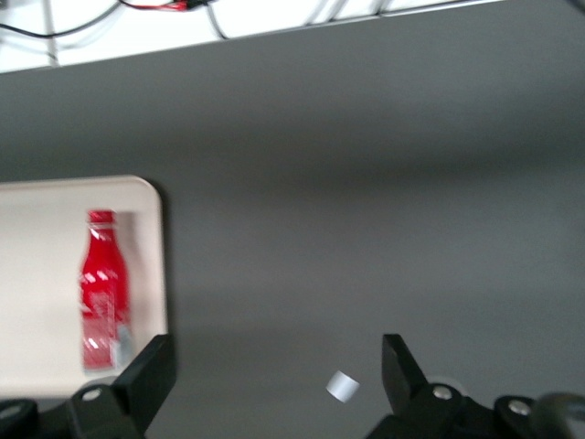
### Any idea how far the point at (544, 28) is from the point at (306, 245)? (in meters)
~0.375 m.

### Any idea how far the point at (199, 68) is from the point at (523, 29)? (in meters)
~0.388 m.

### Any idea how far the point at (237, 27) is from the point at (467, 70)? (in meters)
~0.283 m.

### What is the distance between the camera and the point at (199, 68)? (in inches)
~17.1 in.

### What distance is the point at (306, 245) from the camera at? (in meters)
~0.424 m.

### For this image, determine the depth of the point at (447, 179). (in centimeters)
~41.2 cm.

